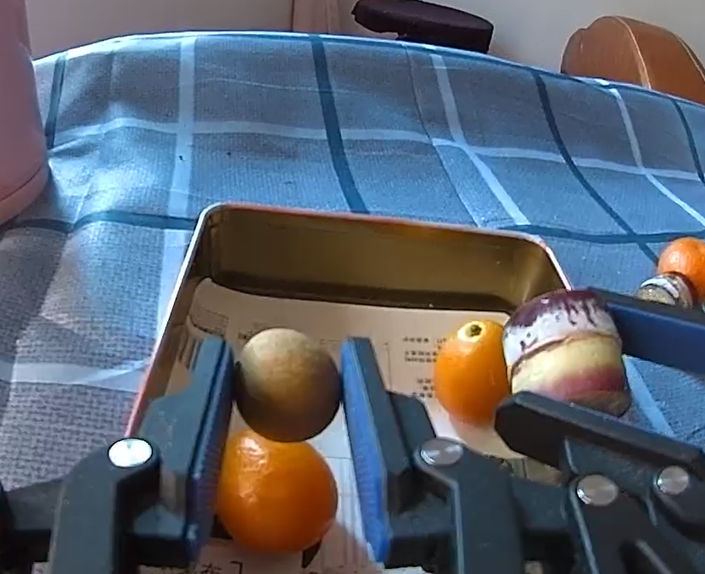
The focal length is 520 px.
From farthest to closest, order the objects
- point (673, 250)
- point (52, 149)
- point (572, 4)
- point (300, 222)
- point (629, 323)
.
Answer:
point (572, 4) → point (52, 149) → point (673, 250) → point (300, 222) → point (629, 323)

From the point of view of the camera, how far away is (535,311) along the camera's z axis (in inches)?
5.29

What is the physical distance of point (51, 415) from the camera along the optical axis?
163mm

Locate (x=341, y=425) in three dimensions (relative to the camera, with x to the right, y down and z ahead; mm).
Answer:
(-3, 51, 187)

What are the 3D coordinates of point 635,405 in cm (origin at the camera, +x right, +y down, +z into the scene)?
(13.1, 5.7, 21.1)

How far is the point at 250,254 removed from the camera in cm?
22.5

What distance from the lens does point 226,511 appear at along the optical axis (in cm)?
13.0

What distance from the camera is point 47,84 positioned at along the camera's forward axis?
0.324 m

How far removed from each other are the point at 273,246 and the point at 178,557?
16.5cm

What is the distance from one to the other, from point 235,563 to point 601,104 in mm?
492

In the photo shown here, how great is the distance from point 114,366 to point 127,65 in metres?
0.254

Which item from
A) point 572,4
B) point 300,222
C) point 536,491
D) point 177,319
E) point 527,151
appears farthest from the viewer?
point 572,4

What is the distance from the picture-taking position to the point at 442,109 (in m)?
0.396

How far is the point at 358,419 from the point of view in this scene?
0.101m

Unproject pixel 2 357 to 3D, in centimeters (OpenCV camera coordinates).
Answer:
(-13.9, 3.3, 17.4)

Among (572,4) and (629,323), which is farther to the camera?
(572,4)

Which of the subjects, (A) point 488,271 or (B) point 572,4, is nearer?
(A) point 488,271

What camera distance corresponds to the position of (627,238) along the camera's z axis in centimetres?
34.1

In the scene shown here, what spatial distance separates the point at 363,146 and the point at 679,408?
264 mm

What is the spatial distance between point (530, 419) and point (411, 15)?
207.5cm

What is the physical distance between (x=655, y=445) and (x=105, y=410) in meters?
0.173

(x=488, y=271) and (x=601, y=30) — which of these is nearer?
(x=488, y=271)

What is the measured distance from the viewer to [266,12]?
6.486 ft
